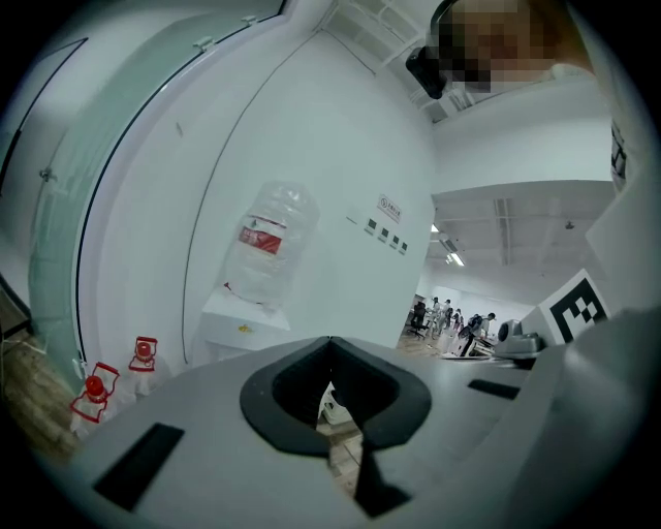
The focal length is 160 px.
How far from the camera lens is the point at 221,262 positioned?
1.968ft

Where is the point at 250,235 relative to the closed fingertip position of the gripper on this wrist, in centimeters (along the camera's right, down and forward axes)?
(-26.3, -14.6, 36.4)

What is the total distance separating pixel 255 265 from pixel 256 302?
13.8 centimetres

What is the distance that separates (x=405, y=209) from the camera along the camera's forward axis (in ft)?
3.816

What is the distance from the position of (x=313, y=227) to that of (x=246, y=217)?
0.814 feet

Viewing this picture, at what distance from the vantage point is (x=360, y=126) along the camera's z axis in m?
0.884

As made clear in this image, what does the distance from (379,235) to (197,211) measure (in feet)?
3.406

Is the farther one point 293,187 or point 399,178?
point 399,178

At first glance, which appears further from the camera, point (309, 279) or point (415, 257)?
point (415, 257)

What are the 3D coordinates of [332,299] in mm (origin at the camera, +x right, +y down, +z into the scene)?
(19, 210, 902)

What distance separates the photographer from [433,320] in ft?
14.222

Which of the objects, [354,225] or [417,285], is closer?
[354,225]

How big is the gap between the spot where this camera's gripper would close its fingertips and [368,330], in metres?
1.105

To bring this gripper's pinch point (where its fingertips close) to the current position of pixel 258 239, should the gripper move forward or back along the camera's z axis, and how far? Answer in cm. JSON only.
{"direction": "forward", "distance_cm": 35.9}

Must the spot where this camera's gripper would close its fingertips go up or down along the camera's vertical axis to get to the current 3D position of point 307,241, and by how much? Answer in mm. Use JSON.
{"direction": "up", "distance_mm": 136}

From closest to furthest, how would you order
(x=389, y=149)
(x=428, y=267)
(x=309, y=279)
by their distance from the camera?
(x=309, y=279) < (x=389, y=149) < (x=428, y=267)

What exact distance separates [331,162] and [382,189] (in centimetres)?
43.2

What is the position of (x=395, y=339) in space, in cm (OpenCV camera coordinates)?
(60.1, 69.0, 127.4)

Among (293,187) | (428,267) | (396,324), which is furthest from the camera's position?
(428,267)

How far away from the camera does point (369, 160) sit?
0.942 metres

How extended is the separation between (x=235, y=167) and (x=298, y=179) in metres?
0.307

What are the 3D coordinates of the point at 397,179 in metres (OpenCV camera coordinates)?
(0.540, -0.668, 1.092)

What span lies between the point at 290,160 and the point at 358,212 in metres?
0.494

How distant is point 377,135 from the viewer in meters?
0.964

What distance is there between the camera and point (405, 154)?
1134mm

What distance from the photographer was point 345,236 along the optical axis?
907 millimetres

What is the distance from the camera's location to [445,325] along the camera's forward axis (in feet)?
14.840
